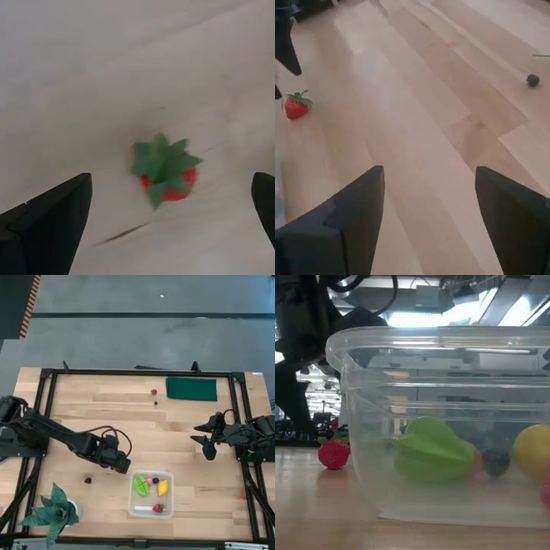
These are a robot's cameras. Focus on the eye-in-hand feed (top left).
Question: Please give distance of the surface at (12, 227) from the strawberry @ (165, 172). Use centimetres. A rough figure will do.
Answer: Straight line: 9 cm.

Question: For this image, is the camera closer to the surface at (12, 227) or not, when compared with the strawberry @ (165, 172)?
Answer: yes

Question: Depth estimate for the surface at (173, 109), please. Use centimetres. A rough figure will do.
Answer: About 15 cm.

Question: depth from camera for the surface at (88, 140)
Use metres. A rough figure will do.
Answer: Somewhere near 0.14 m.

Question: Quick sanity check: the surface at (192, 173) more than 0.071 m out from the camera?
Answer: yes

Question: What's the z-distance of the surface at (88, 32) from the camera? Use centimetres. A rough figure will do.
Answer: Depth: 14 cm.

